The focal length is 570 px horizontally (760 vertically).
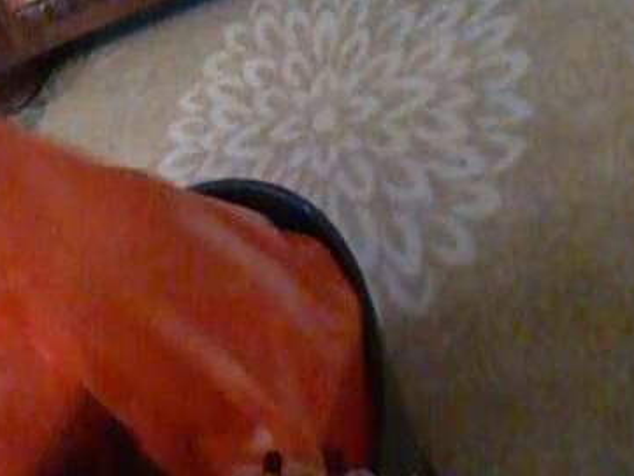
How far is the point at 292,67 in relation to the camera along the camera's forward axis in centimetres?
74.2

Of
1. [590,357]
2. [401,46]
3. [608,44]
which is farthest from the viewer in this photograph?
[401,46]

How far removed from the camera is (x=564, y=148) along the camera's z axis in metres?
0.574

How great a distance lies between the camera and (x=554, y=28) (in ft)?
2.088

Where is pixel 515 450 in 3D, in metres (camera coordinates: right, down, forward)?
(0.159, 0.130, 0.473)

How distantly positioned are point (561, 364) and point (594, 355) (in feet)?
0.084

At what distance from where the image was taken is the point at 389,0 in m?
0.735

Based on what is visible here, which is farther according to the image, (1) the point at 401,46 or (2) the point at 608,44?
(1) the point at 401,46

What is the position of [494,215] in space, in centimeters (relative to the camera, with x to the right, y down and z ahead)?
(16.8, -1.6, 56.7)

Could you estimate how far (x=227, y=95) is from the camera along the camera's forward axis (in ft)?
2.493

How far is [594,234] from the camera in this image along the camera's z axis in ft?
1.738

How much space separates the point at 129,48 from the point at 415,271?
0.550 metres

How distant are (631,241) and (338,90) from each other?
335mm

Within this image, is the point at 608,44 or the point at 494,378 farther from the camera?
the point at 608,44

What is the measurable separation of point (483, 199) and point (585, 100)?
123 millimetres

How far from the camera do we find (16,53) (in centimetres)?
80.0

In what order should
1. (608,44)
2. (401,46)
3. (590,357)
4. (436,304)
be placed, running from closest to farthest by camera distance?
(590,357) → (436,304) → (608,44) → (401,46)

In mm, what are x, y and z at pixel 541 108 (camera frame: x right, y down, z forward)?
(224, -97, 602)

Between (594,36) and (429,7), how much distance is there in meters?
0.182

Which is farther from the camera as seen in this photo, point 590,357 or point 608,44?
point 608,44

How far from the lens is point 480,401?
1.632ft

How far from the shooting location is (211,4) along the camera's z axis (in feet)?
2.794

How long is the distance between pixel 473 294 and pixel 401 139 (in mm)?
164
